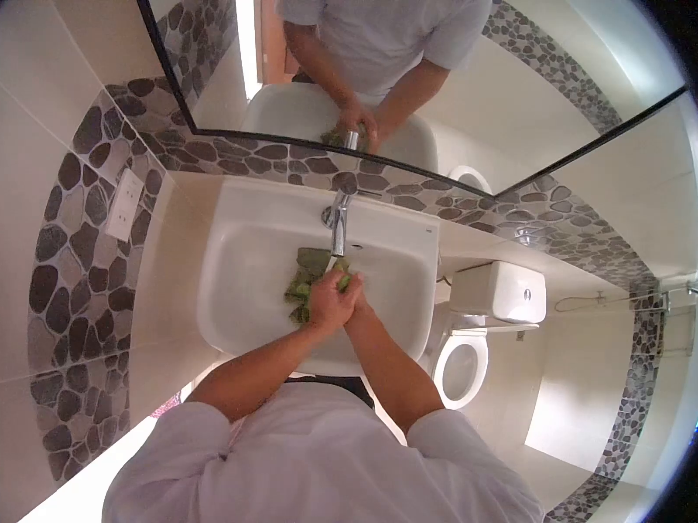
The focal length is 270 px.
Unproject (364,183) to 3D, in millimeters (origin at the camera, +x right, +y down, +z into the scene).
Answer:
(32, -149, 499)

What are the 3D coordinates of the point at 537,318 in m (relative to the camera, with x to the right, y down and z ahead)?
(0.789, 0.223, 0.887)

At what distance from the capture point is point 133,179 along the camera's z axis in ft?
1.128

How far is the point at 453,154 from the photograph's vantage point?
1.828 metres

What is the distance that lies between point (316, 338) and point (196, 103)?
0.623 meters

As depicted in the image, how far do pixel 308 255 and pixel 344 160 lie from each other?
0.801 feet

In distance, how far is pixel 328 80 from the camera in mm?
539

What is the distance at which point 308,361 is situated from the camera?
0.441 m

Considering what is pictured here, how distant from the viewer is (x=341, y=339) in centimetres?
46.6

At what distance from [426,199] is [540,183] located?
24.2cm

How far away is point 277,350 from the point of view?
1.399 ft

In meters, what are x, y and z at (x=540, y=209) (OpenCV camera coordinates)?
(0.422, -0.112, 0.464)

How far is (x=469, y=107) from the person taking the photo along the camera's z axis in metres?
1.500

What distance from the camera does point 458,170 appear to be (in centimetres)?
130.0

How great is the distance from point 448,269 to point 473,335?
0.362 m

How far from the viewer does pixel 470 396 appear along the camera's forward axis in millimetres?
1111

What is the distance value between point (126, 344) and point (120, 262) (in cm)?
16.6
